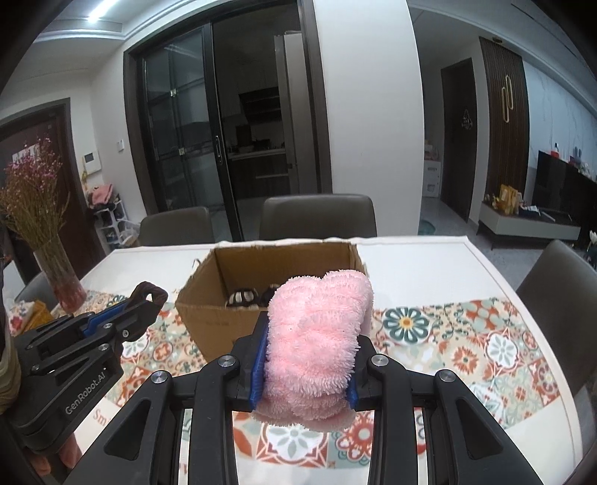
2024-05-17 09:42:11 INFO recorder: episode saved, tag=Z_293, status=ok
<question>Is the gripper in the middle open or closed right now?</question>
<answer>It is partly open, with its jaws closed around a soft, fluffy item.</answer>
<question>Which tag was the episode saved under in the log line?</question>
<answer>The episode was saved under the tag Z_293.</answer>
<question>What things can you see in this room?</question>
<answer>I can see a table with a patterned runner, a cardboard box, a fluffy pink item, black grippers, chairs, a vase of dried flowers and a sliding glass door.</answer>
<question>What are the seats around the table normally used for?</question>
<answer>They are chairs, normally used for sitting on, such as during a meal.</answer>
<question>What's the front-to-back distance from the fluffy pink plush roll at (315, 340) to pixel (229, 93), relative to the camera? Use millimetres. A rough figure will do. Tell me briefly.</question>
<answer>Estimated 2715 millimetres.</answer>
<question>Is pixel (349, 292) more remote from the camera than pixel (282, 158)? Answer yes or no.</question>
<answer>no</answer>
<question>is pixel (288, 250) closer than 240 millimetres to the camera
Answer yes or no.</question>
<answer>no</answer>
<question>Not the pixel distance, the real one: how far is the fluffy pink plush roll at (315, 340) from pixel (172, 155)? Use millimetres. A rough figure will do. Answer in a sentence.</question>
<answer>My estimate is 1947 millimetres.</answer>
